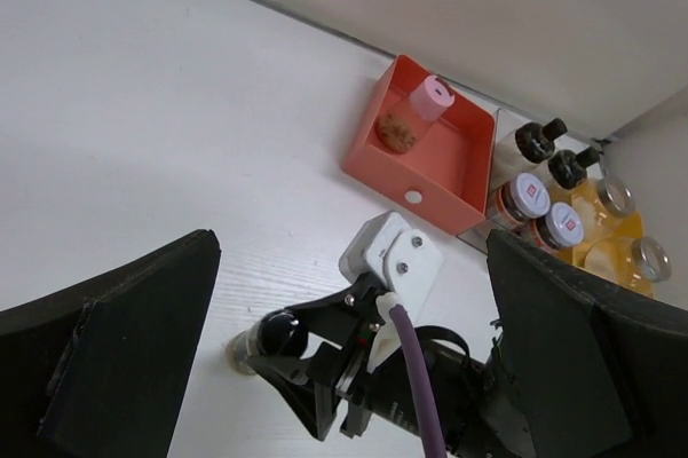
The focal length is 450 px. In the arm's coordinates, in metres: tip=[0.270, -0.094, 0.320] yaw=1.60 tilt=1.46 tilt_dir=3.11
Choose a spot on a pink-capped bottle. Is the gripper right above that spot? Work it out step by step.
Pink-capped bottle: at (413, 115)
Where the gripper would land: (184, 377)
Gap right in the picture ~ 0.205 m
Gap up in the picture ~ 0.321 m
Picture right, in the arm's axes = (cos(yaw), sin(yaw)) = (cos(1.60), sin(1.60)) = (-0.029, 1.000)
Picture up, in the arm's axes = (-sin(yaw), cos(yaw)) = (-1.000, -0.029)
Move = gap right * picture right + gap up * picture up = 0.205 * (-0.029, 1.000) + 0.321 * (-1.000, -0.029) = (-0.327, 0.196) m
New position = tip + move = (0.270, -0.094) + (-0.327, 0.196) = (-0.057, 0.102) m
Length of the move = sqrt((-0.327)**2 + 0.196**2) = 0.381 m
Lined up (within 0.02 m)? 0.381 >= 0.02, so no
